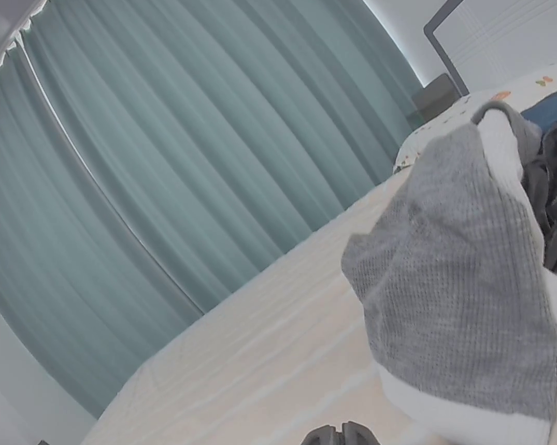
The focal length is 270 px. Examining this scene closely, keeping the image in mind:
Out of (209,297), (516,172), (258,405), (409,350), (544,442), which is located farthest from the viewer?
(209,297)

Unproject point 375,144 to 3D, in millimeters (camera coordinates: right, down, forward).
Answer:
(495, -426, 1368)

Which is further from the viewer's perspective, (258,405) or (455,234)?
(258,405)

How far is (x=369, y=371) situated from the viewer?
19.1 cm

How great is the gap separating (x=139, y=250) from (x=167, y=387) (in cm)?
111.9

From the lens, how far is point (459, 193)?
0.388 ft

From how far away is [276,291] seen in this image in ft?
2.08

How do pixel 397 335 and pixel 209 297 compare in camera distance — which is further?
pixel 209 297

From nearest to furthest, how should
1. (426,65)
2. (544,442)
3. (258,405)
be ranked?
(544,442), (258,405), (426,65)

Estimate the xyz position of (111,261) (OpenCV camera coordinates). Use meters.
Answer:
(-1.027, 0.190, 1.541)

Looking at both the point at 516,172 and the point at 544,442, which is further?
the point at 516,172

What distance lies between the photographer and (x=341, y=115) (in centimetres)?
136.3

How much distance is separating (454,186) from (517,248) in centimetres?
4.8

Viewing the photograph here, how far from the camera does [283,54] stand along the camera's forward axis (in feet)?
4.41

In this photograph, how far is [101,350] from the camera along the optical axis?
1.66 meters

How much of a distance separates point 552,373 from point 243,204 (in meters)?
1.41

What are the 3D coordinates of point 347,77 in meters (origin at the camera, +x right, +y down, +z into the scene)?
(0.329, -0.772, 1.340)

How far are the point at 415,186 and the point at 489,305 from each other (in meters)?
0.10

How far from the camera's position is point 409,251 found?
147mm

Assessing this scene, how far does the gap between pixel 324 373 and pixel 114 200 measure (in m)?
1.62

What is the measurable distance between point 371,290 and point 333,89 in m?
1.40

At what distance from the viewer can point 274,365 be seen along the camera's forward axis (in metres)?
0.32

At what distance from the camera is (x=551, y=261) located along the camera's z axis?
0.379 feet
